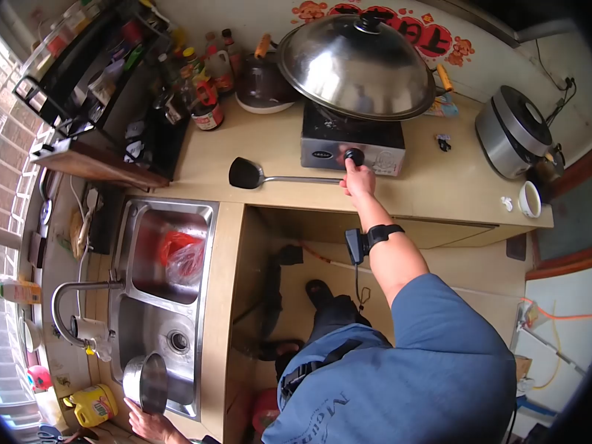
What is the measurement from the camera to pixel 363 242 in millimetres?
435

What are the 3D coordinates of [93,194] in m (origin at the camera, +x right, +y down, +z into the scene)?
(-0.633, -0.076, 0.497)

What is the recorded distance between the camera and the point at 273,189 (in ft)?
2.10

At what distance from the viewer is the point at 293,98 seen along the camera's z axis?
25.01 inches

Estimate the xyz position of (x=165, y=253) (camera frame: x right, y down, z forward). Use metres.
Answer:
(-0.435, 0.111, 0.668)

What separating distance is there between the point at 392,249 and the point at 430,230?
0.51 m

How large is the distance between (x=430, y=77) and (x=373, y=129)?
23.5 cm

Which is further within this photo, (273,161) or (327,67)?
(273,161)

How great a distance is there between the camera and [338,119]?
572mm

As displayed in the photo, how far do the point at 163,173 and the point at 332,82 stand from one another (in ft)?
1.87

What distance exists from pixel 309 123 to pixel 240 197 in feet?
0.94

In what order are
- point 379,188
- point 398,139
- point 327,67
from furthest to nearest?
point 379,188 > point 398,139 > point 327,67

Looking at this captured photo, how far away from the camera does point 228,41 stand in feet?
1.80

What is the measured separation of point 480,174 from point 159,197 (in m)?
1.18

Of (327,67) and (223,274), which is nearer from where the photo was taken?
(327,67)

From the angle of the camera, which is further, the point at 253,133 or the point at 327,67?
the point at 253,133

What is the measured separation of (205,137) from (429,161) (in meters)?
0.76

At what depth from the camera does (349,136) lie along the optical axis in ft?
1.82

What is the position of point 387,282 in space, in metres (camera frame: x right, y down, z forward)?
(0.162, 0.108, 0.370)

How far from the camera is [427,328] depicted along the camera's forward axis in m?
0.22

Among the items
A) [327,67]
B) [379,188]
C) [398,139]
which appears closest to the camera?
[327,67]

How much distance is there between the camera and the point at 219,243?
601mm

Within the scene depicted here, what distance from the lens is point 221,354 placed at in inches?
20.73
